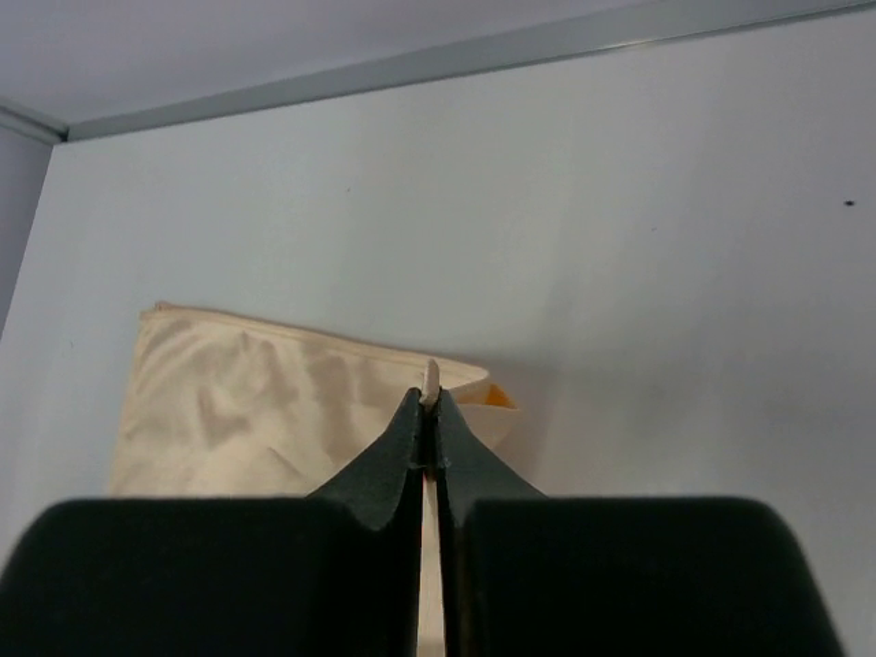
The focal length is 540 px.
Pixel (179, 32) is 2.9 inches above the work surface.
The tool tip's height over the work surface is 4.5 inches.
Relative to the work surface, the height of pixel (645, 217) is 0.0 inches.
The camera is 9.4 inches above the work surface.
